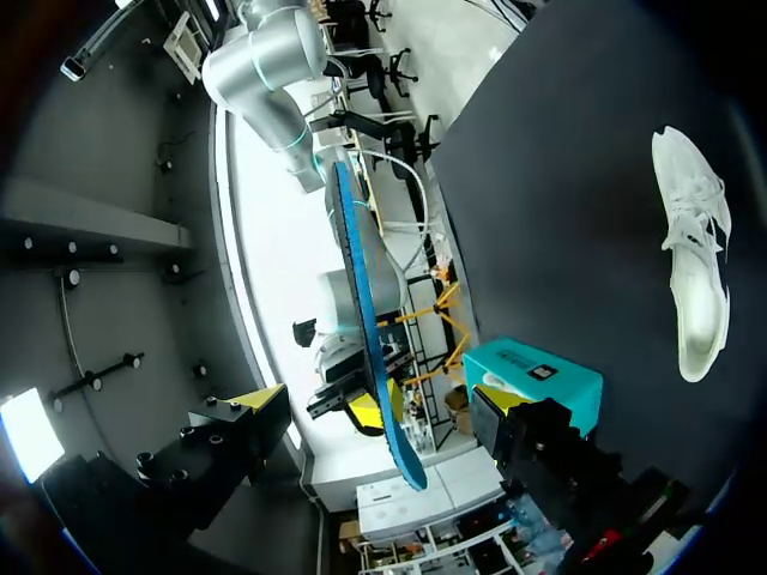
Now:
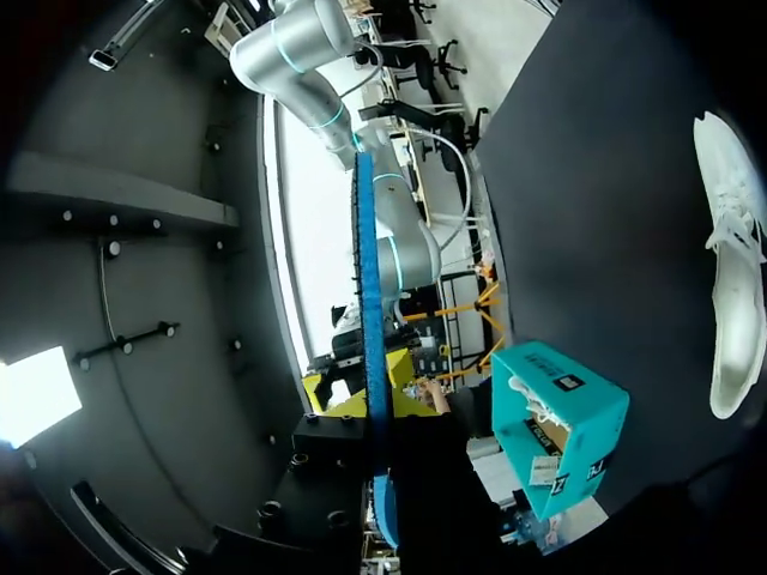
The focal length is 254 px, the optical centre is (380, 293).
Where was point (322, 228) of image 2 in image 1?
[276, 244]
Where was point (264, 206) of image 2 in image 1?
[217, 225]
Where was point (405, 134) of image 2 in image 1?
[356, 144]
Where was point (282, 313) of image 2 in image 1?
[243, 333]
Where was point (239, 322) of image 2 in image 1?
[200, 347]
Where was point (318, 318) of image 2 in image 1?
[278, 334]
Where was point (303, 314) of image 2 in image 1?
[264, 332]
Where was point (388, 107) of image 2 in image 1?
[340, 118]
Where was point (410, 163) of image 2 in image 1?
[360, 173]
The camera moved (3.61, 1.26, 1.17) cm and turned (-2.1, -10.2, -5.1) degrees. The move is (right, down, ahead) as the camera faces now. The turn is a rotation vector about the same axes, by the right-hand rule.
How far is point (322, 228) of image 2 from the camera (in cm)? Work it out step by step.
Same point in image 1: (276, 244)
Lens distortion: too large to triangulate
Estimated depth ≈ 320.0 cm
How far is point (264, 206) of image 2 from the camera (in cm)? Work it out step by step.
Same point in image 1: (217, 225)
Lens distortion: too large to triangulate
Estimated depth ≈ 281.3 cm
